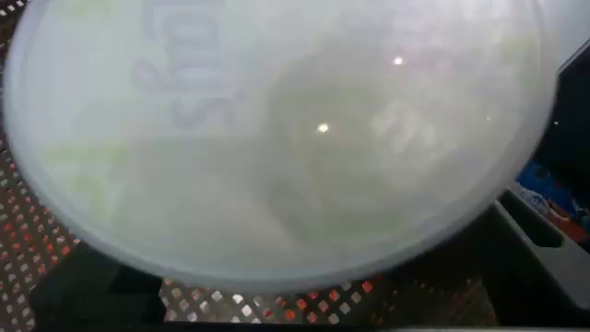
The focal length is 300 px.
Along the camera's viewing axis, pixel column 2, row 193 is 27.3 cm out.
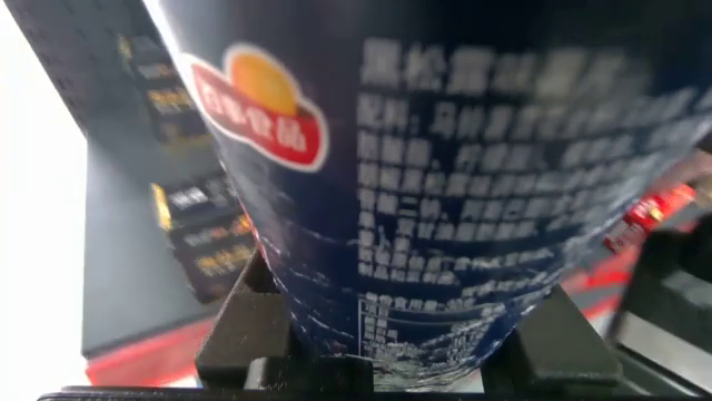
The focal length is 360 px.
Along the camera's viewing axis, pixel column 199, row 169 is 37.1 cm out.
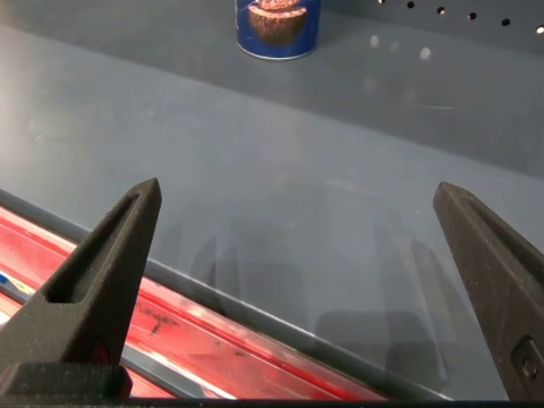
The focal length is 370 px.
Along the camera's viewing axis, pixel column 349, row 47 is 30.3 cm out.
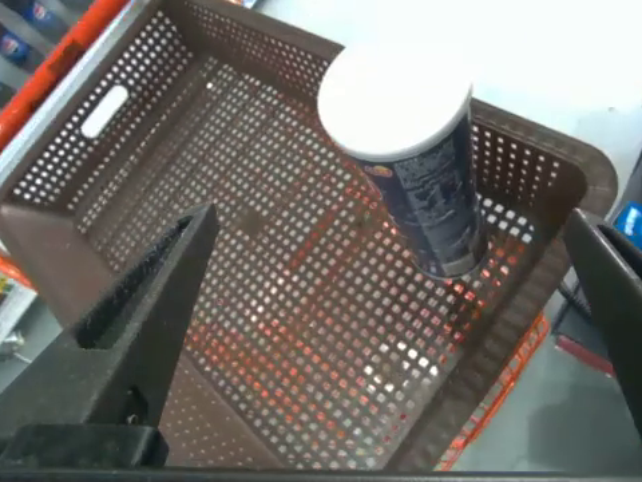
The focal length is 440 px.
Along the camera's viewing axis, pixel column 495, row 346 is 26.8 cm out.
